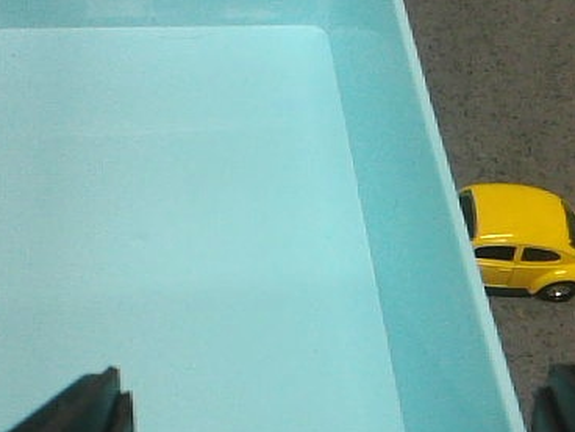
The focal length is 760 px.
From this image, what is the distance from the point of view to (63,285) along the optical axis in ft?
1.12

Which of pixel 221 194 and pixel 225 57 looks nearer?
pixel 221 194

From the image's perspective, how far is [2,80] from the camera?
41.2cm

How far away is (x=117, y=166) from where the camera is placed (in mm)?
383

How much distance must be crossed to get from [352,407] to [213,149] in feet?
0.50

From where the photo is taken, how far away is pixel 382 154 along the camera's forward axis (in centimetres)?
33.9

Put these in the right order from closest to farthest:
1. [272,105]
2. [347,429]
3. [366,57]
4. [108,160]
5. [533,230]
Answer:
1. [347,429]
2. [533,230]
3. [366,57]
4. [108,160]
5. [272,105]

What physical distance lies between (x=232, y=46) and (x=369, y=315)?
0.598 ft

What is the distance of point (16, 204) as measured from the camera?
367mm

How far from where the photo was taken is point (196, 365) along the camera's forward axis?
323 millimetres

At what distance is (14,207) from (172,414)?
0.420ft

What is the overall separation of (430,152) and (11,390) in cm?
19.0

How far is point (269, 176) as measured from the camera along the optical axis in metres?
0.39

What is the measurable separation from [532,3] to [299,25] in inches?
5.96

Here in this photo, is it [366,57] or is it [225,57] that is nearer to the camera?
[366,57]

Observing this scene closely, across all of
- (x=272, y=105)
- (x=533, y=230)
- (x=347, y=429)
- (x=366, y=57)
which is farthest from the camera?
(x=272, y=105)

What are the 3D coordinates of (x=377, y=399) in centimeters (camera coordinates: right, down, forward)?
(3.8, 7.7, 31.8)

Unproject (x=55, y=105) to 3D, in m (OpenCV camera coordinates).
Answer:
(-0.118, -0.056, 0.404)

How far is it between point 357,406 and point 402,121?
0.12 m

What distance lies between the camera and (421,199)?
28.5cm

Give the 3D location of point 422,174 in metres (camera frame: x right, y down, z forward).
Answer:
(0.050, -0.015, 0.282)

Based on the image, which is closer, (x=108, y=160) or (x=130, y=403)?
(x=130, y=403)

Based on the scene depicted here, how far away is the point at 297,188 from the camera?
1.253ft
